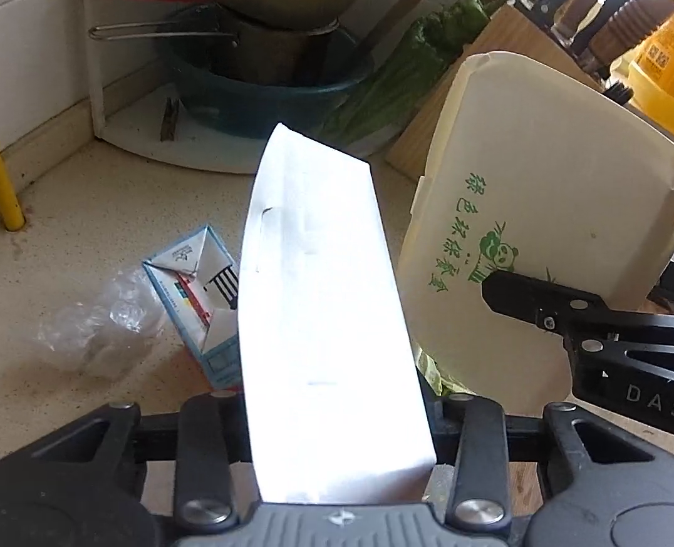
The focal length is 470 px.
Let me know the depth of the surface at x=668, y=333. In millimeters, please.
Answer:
about 122 millimeters
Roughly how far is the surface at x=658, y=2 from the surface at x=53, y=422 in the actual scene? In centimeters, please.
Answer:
about 50.5 centimeters
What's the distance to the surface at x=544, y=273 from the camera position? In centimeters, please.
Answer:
about 15.8 centimeters
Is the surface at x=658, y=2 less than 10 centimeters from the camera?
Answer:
no
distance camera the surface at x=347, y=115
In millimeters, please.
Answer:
about 416 millimeters
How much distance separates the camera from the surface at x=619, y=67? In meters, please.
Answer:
about 0.436 meters
